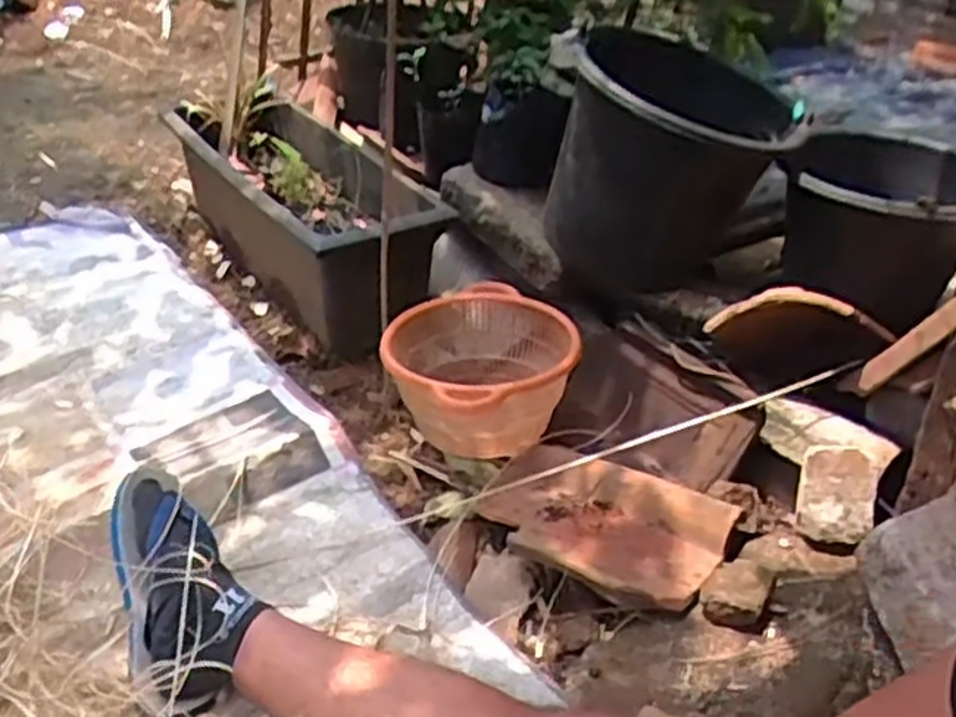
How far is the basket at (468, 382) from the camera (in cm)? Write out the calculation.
Edge pixels: (379, 353), (581, 353)
True span ≈ 27.3 cm
Span in pixels = 581 − 379 = 202 px
Focal length ≈ 900 px
Distance from the camera = focal length × true span / span in pixels = 900 × 27.3 / 202 = 121.6 cm
